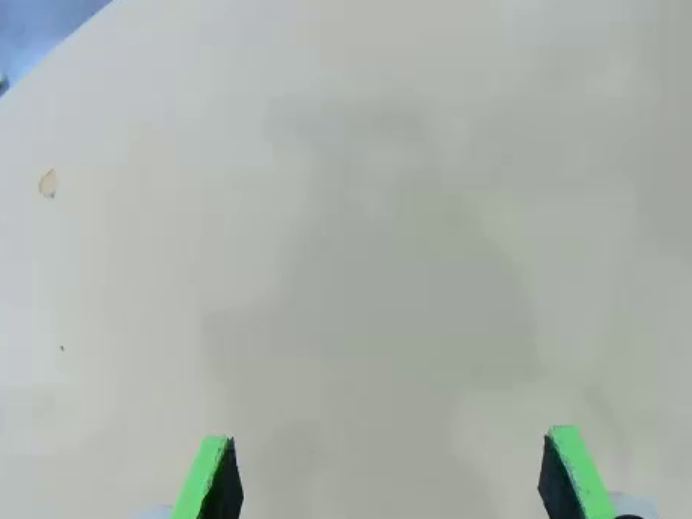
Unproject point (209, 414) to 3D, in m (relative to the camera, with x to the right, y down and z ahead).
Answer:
(-0.070, 0.077, 0.265)

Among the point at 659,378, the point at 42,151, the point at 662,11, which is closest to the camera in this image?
the point at 659,378

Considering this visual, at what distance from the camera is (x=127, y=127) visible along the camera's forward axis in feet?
1.008

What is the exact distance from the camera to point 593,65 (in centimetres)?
25.7

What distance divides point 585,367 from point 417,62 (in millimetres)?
177

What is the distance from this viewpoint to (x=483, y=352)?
9.59 inches

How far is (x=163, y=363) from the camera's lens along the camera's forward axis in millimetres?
275

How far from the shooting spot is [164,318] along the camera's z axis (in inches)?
10.99

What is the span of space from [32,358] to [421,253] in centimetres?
23.9

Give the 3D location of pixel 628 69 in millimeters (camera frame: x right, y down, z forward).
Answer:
(148, -104, 253)

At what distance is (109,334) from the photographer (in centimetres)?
28.4

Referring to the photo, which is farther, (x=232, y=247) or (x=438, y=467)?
(x=232, y=247)

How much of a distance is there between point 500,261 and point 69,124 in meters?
0.276

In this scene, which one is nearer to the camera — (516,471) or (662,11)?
(516,471)

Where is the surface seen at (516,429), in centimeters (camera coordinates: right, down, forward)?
(7.8, 7.8, 23.4)

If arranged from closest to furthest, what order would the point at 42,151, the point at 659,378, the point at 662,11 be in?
the point at 659,378, the point at 662,11, the point at 42,151

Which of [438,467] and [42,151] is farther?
[42,151]

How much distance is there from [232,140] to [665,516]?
0.296 metres

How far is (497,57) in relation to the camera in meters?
0.269

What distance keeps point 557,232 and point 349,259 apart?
101 millimetres

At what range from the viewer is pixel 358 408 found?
9.86 inches

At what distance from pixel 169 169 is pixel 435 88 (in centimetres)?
15.1

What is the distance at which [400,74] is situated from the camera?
0.277 metres
